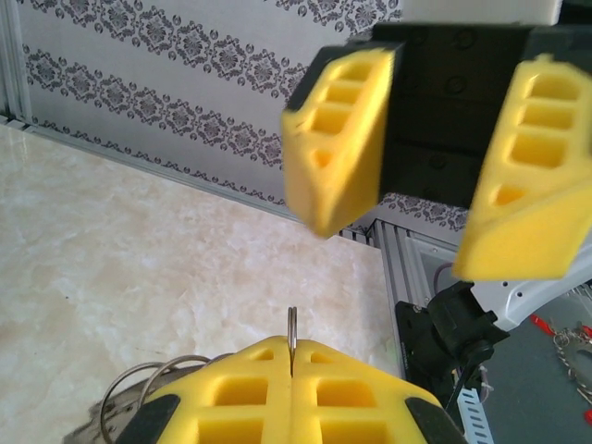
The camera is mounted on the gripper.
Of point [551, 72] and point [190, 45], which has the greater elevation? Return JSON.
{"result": "point [551, 72]"}
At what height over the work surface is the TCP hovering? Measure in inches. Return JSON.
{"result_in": 13.1}
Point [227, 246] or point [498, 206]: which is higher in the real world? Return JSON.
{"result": "point [498, 206]"}
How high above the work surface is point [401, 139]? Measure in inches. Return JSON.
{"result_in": 14.3}
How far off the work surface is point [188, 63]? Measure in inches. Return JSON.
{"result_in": 6.8}
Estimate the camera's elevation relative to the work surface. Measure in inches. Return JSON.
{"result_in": 16.4}
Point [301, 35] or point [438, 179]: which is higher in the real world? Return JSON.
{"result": "point [438, 179]"}
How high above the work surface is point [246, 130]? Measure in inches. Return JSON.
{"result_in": 3.6}
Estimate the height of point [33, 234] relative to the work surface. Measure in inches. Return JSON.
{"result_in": 0.0}
